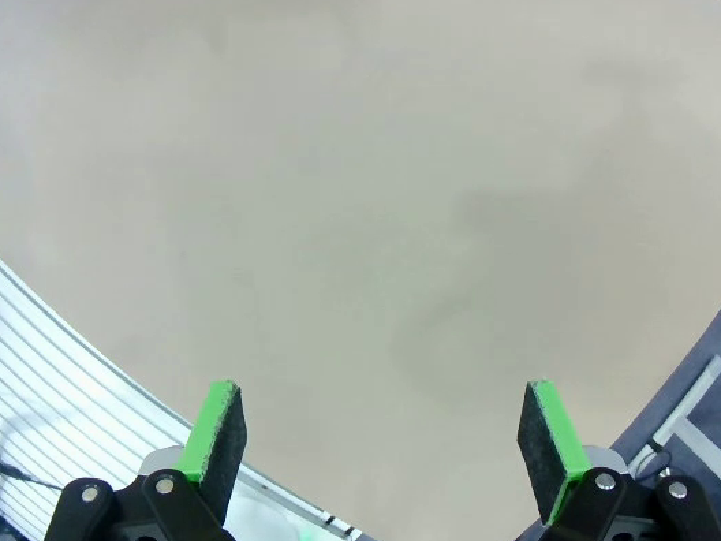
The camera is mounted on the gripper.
How far is the surface at (684, 469) from where the picture was taken, in centimeters?
Answer: 131.9cm
What distance is the surface at (246, 400) from the camera at, in centimeters?
Answer: 39.9cm
What is the depth value of the surface at (415, 0), in centimeters?
Answer: 33.4cm
depth from camera for the surface at (100, 149)
Answer in centimeters.
Answer: 36.4cm
Work out how far the surface at (100, 149) is from the surface at (415, 0). Answer in centimeters.
Answer: 27.8cm
Judging from the image, how far is the surface at (464, 344) from the surface at (684, 469), in centimeters?
Answer: 150.3cm
